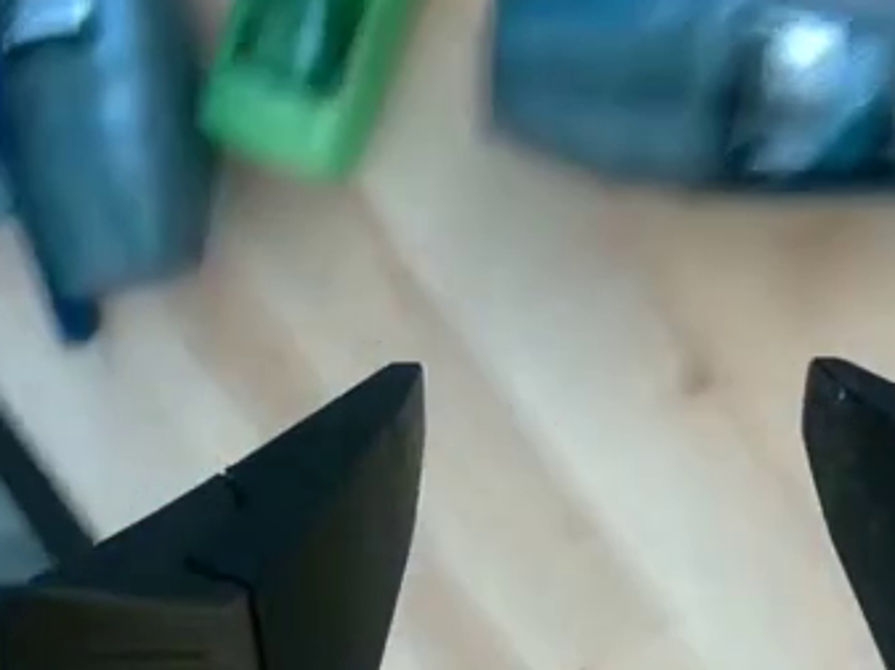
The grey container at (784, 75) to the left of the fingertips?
Nope.

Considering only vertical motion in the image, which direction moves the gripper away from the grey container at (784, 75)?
down

